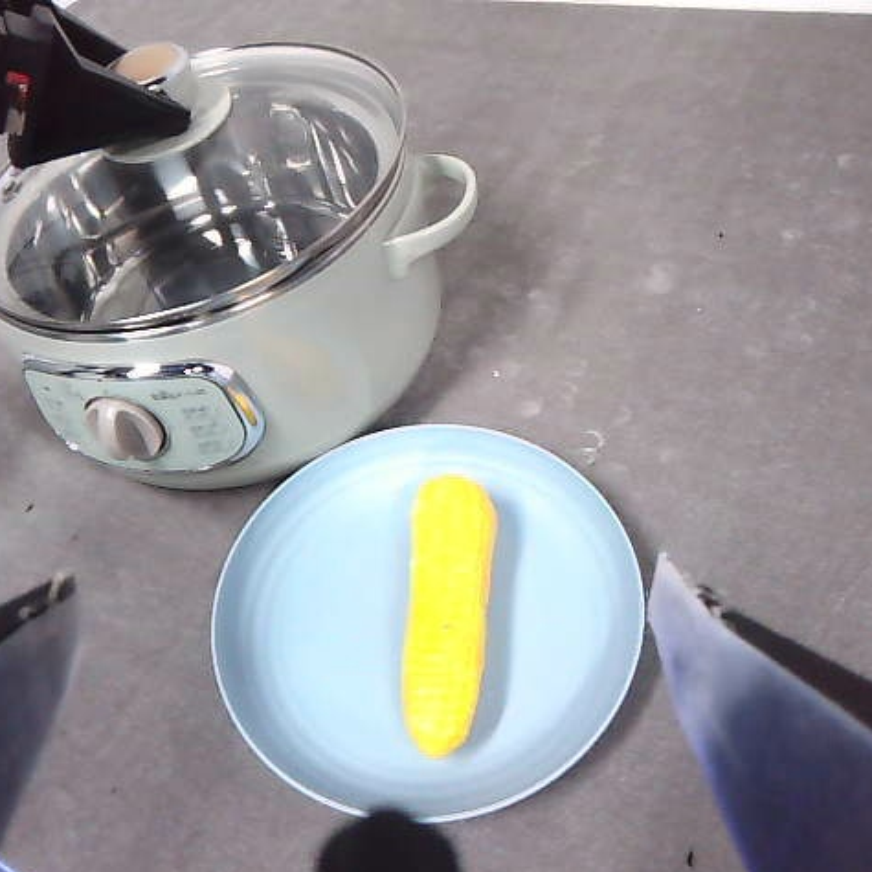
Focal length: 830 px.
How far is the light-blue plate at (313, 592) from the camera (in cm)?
41.2
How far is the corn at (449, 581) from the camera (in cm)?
37.8
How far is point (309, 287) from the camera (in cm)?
37.4
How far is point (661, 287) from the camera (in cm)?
51.1
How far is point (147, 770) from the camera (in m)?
0.379
